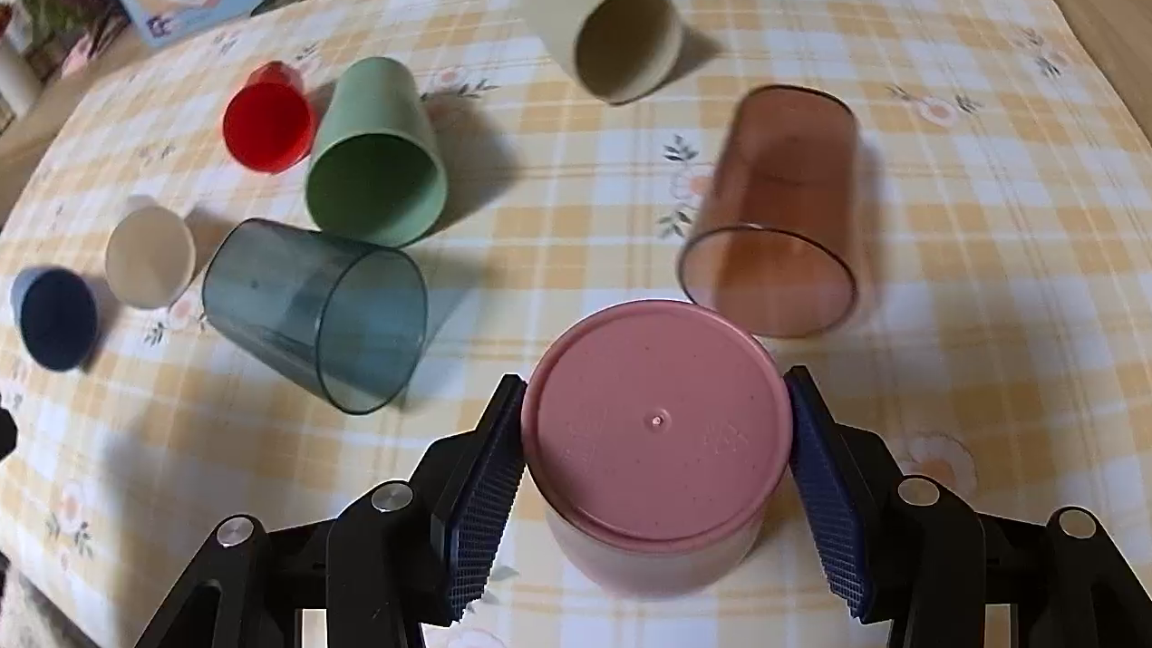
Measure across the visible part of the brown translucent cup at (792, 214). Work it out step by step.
Physical size ≈ 5.8 cm
Edges: (710, 183), (857, 239)
Apparent size = sqrt((857 - 710)^2 + (239 - 183)^2) = 157 px
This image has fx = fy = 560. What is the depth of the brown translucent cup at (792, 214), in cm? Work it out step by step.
Depth = focal length * physical size / apparent size = 560 * 5.8 / 157 = 20.7 cm
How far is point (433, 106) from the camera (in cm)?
32.7
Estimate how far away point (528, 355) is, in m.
0.23
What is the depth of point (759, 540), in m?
0.18
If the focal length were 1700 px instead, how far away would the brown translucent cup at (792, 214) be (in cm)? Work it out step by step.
Depth = focal length * physical size / apparent size = 1700 * 5.8 / 157 = 62.8 cm
